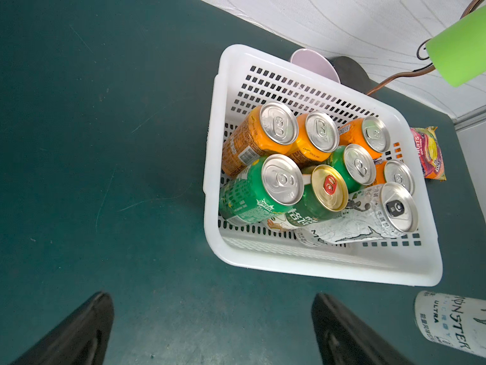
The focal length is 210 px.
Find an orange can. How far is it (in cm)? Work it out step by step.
Pixel: (365, 131)
Endpoints: (345, 124), (389, 145)
Size in the image = √((389 − 345)² + (145 − 124)²) = 49 px
Physical size ≈ 6.7 cm
Distance = focal length × physical size ÷ size in the image = 210 × 6.7 ÷ 49 = 28.7 cm
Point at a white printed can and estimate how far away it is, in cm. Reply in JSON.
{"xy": [462, 316], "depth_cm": 31.4}
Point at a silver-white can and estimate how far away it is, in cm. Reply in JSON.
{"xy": [378, 215], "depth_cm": 22.5}
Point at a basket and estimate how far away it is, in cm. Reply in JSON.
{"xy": [255, 78], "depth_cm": 32.1}
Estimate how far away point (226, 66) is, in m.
0.266
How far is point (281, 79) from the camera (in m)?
0.317
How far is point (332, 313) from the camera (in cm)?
8.4
